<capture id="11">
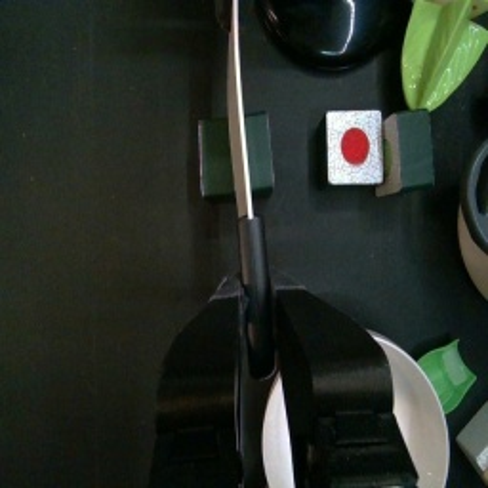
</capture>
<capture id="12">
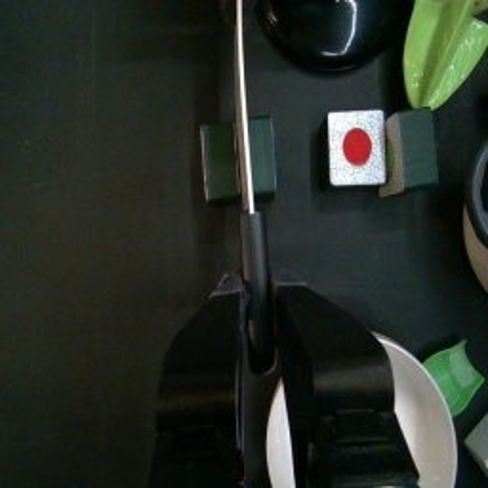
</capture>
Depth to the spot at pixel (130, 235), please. 9.5 inches
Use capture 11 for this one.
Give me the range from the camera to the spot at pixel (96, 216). 9.4 inches
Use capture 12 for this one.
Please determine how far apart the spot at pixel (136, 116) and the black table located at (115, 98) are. 0.9 inches
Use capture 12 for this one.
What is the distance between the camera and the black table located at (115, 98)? 9.6 inches
